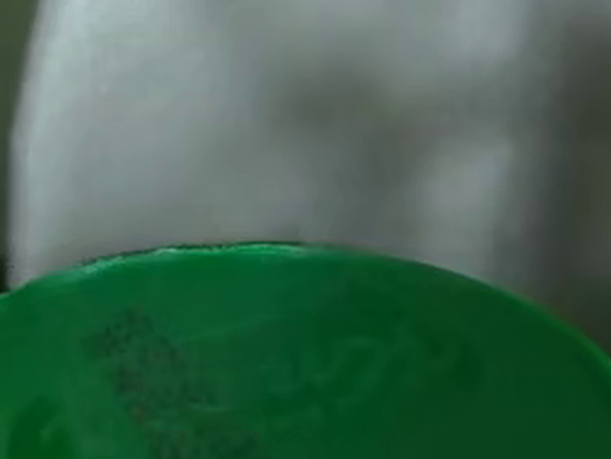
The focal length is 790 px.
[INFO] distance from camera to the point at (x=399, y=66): 9.6 cm
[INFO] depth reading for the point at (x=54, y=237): 9.6 cm
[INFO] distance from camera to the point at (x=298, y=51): 9.4 cm
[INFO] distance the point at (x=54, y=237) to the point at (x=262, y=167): 2.7 cm
